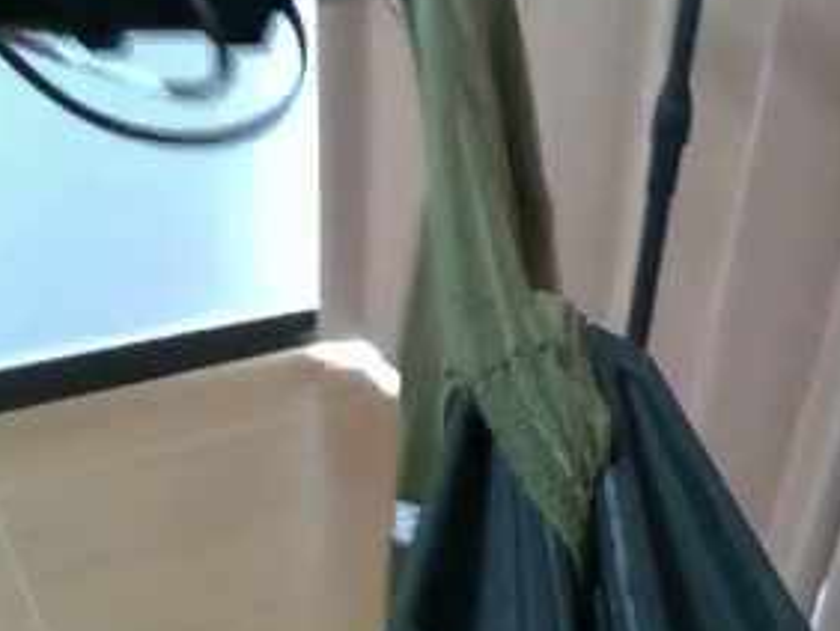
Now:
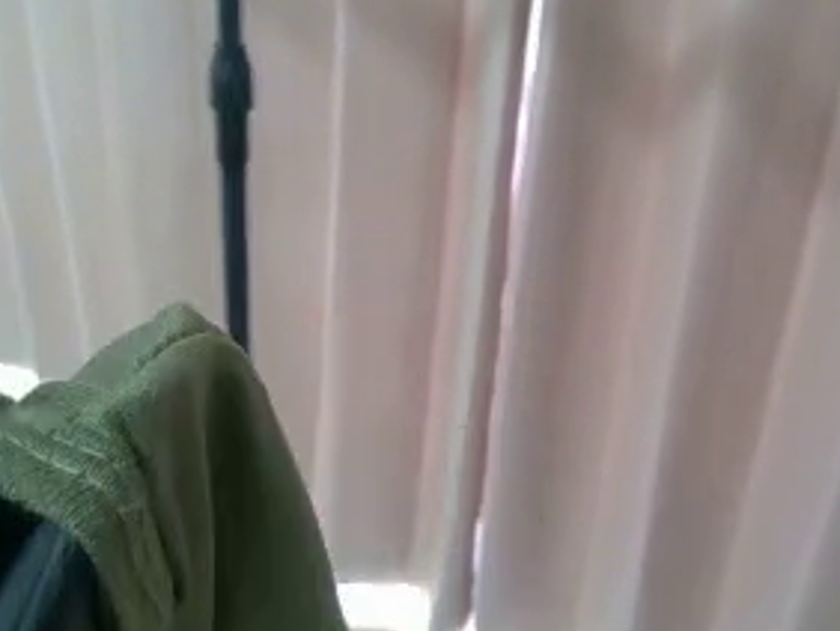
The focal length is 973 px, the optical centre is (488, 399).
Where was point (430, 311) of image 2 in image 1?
[812, 359]
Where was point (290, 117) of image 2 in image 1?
[701, 162]
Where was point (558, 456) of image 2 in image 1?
out of view
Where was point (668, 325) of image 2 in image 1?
out of view
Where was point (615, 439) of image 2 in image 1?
out of view
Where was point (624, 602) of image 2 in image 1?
out of view
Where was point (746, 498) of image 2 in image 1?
out of view
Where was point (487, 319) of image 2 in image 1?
out of view
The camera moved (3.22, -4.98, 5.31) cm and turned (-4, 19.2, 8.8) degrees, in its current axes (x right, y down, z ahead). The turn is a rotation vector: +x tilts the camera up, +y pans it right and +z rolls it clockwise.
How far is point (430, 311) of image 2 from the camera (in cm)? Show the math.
In image 1: (812, 359)
Lens distortion: small
Without the rotation = (812, 359) rotated by (4, -19.2, -8.8) degrees = (462, 271)
Parallax in y = 271 - 311 = -40 px
Pixels from centre = 271 - 399 = -128 px
Depth = (focal length * move down - pixels from centre * move ahead) / parallax = (973 * (-4.98) - (-128) * 5.31) / (-40) = (-4845.54 - (-679.68)) / (-40) = -4165.86 / (-40) = 104.1 cm
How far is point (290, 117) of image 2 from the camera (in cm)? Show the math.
In image 1: (701, 162)
Lens distortion: small
Without the rotation = (701, 162) rotated by (4, -19.2, -8.8) degrees = (329, 86)
Parallax in x = 329 - 290 = 39 px
Pixels from centre = 329 - 488 = -159 px
Depth = (focal length * move right - pixels from centre * move ahead) / parallax = (973 * 3.22 - (-159) * 5.31) / 39 = (3133.06 - (-844.29)) / 39 = 3977.35 / 39 = 102.0 cm
